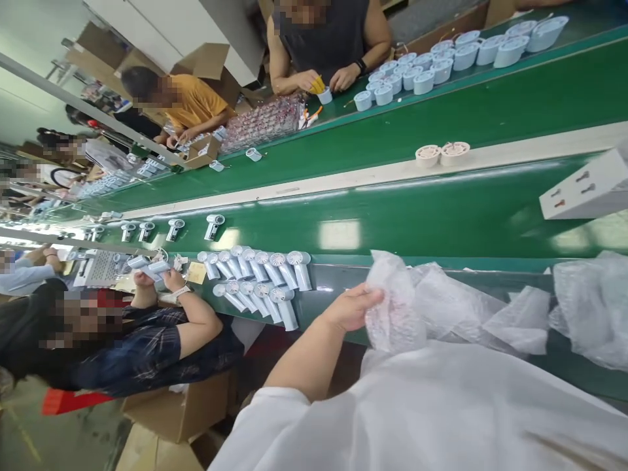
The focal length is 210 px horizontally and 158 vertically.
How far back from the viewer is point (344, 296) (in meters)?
0.382

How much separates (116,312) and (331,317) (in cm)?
72.1

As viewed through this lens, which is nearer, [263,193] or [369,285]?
[369,285]

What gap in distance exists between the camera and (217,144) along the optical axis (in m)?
1.094

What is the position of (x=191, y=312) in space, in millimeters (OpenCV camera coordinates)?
(-441, 367, 685)

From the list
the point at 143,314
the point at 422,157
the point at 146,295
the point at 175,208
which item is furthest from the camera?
the point at 175,208

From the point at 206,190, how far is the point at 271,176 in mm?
579

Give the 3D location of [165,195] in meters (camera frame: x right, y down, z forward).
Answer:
(-1.240, -0.443, 1.578)

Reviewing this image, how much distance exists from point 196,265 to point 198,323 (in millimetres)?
337

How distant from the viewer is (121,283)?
105.4 centimetres

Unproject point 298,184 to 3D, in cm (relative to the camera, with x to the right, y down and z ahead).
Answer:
(-6.2, -25.4, 78.0)

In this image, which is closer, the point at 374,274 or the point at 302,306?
the point at 374,274

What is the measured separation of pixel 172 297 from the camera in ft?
2.802

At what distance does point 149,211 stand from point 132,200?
2.891ft

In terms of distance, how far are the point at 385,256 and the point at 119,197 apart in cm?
251.6

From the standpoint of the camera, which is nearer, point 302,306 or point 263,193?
point 302,306

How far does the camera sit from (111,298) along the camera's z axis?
41.60 inches

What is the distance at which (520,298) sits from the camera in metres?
0.418

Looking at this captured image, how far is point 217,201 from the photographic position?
95.7 centimetres

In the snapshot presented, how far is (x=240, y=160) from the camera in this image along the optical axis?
1.072m

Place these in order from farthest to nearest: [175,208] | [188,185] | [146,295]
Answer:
[188,185] > [175,208] > [146,295]

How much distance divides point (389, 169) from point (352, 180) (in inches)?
4.46

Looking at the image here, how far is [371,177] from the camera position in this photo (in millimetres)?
691
